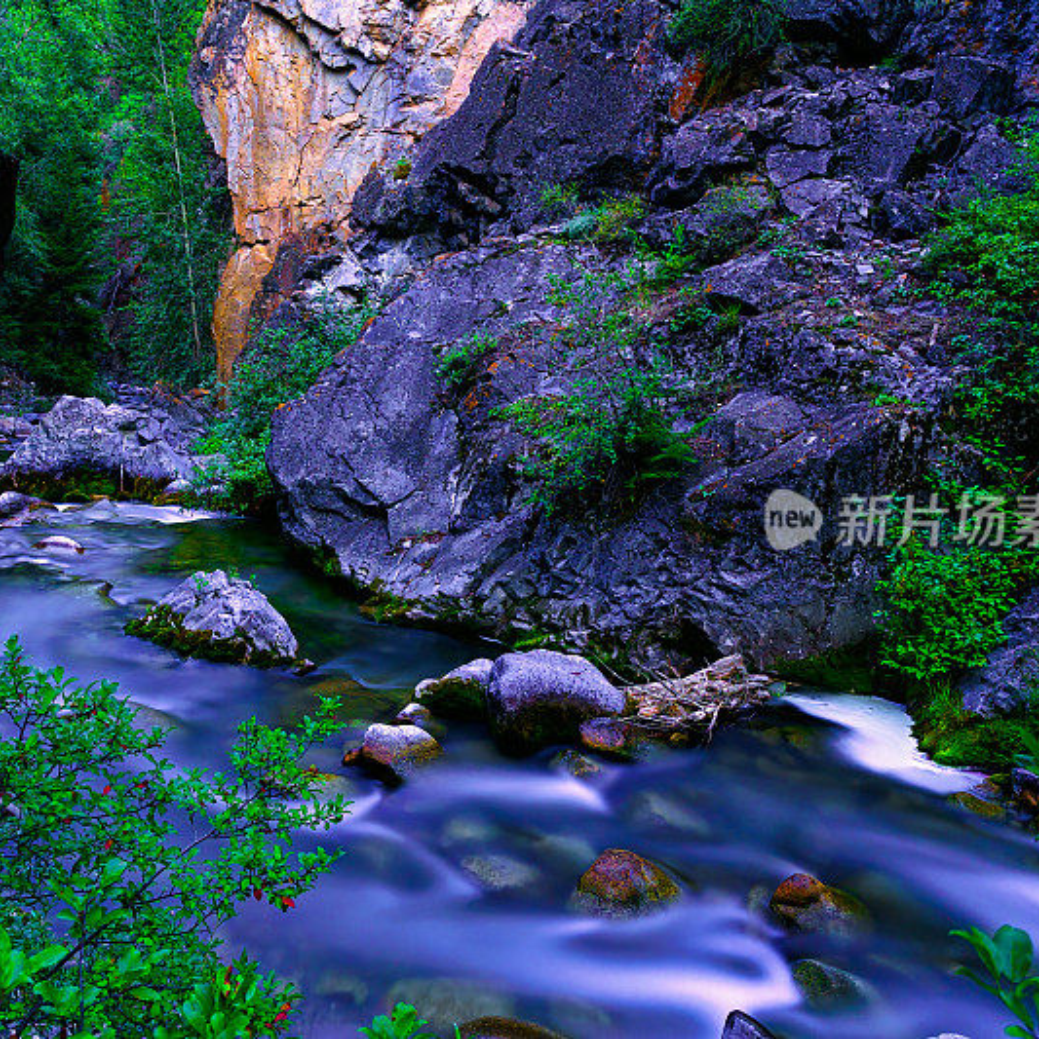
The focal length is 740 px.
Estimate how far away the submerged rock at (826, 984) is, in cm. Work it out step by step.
Opposite edges: (791, 968), (871, 998)
Actual span ≈ 39.5 cm
Span in pixels = √((871 − 791)² + (998 − 968)²) = 85 px
Depth = focal length × actual span / span in pixels = 740 × 39.5 / 85 = 343.9 cm
